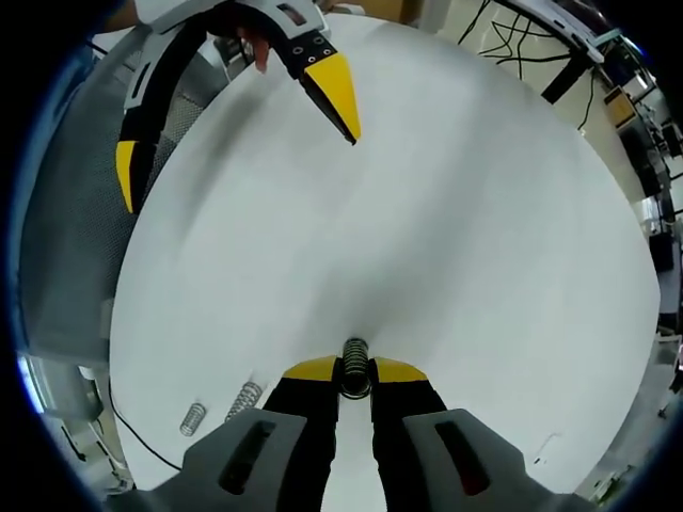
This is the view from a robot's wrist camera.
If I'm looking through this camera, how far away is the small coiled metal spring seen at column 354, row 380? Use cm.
9.8
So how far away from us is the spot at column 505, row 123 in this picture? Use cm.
17.0
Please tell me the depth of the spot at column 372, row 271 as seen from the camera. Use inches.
6.1
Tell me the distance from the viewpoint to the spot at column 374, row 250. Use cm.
15.5
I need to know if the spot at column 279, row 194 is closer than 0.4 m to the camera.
yes
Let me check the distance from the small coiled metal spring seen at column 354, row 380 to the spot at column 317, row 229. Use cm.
10.2
